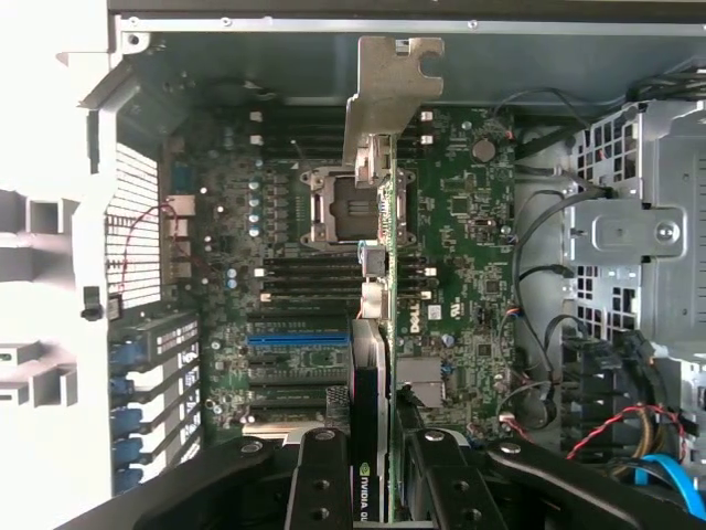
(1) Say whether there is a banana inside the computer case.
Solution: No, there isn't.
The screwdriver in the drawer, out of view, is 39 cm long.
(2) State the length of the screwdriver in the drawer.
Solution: The screwdriver in the drawer is 39 cm long.
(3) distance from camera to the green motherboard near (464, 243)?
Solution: 0.39 meters
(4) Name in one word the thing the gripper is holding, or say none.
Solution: Card
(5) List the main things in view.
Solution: Computer case, green motherboard, graphics card, black gripper, cables, CPU socket, expansion slots
